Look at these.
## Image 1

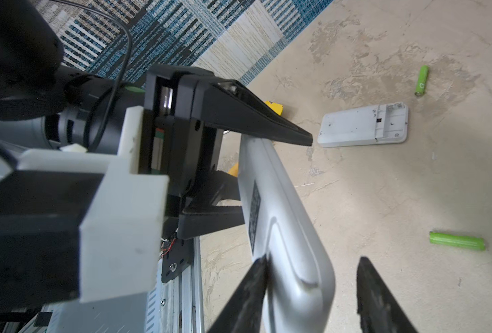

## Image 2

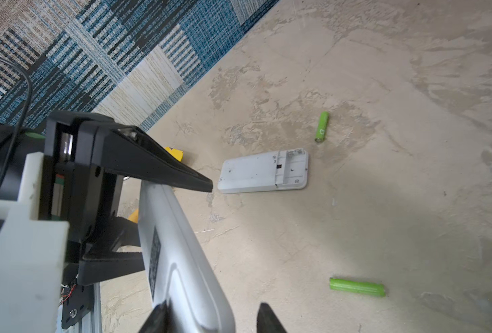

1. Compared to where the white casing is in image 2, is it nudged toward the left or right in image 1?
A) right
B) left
A)
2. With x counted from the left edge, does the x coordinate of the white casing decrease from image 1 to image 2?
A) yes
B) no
A)
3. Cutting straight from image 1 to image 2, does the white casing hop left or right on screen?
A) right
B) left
B)
